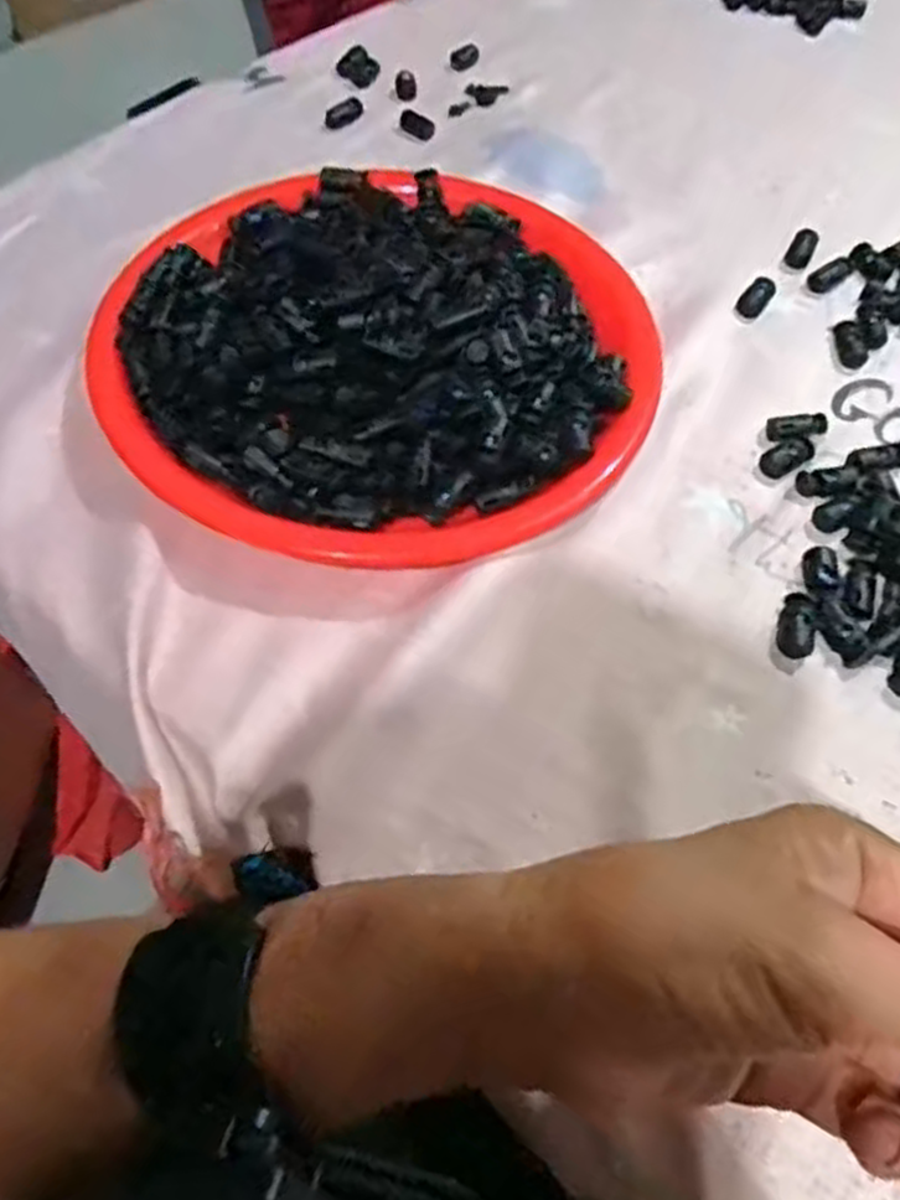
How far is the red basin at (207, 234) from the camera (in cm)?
43.9
